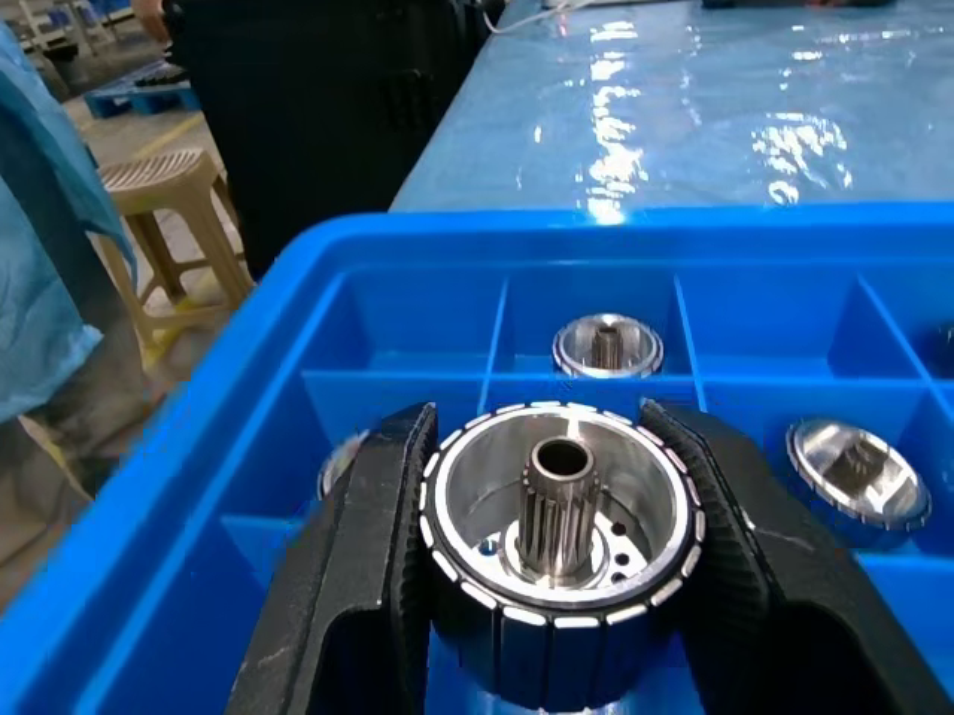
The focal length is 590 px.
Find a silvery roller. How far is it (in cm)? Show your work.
Position in the image: (559, 550)
Endpoints: (431, 556), (699, 556)
Size in the image = 699 - 431 = 268 px
True size ≈ 3.2 cm
Distance = focal length · true size / size in the image = 590 · 3.2 / 268 = 7.0 cm
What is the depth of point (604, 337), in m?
0.178
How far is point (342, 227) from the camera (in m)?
0.199
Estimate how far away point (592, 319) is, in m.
0.187
